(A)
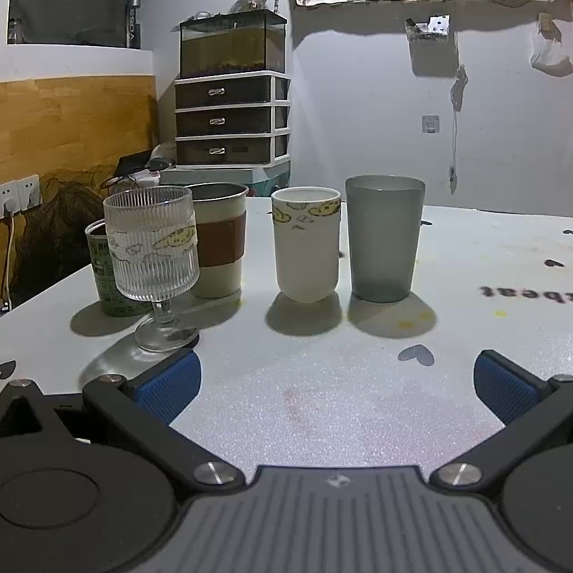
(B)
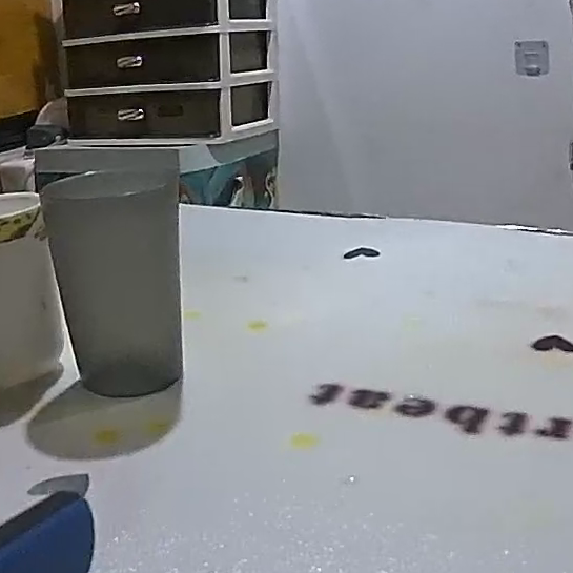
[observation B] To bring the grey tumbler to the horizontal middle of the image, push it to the right.
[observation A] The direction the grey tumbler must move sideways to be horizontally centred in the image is left.
